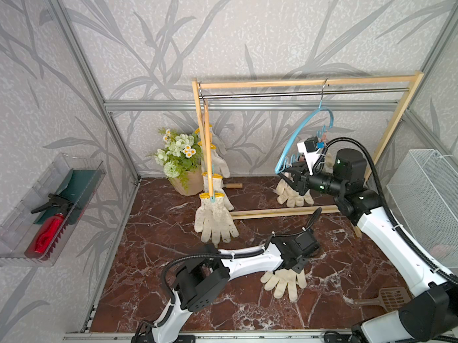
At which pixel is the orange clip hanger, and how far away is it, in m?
(207, 119), 0.659 m
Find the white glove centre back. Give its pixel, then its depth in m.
(215, 140), 0.976 m
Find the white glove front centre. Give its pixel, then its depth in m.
(217, 161), 0.899 m
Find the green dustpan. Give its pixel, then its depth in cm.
(79, 186), 76.4 cm
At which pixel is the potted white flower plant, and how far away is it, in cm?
(179, 155), 89.1 cm
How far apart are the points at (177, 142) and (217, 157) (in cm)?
16.1
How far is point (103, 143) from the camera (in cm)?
100.6
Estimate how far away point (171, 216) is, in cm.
107.6
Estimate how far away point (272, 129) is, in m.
1.07
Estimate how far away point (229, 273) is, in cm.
50.6
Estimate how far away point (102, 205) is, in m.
1.00
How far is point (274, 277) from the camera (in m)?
0.89
